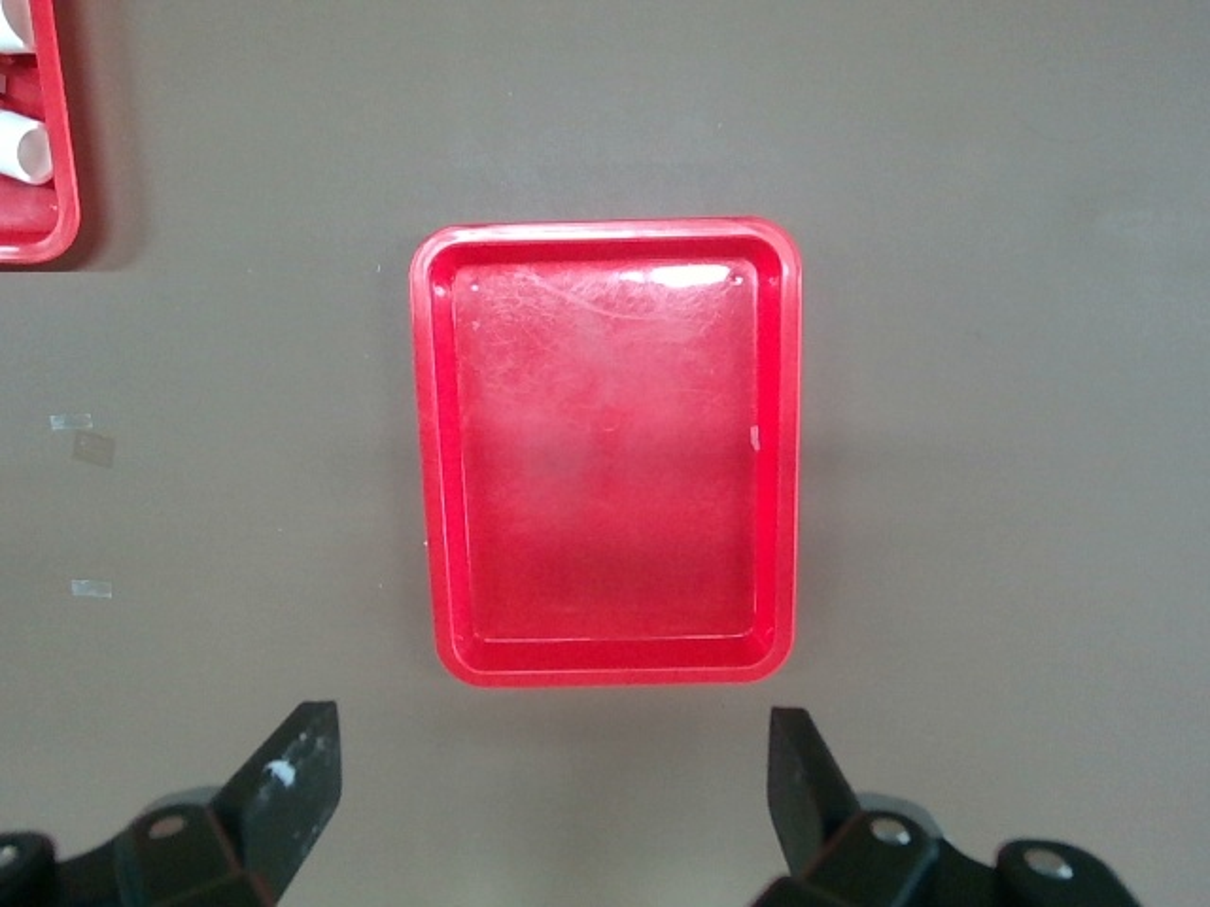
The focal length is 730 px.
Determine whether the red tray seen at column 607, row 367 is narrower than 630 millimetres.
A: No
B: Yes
B
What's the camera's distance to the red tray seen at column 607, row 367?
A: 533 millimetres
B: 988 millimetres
A
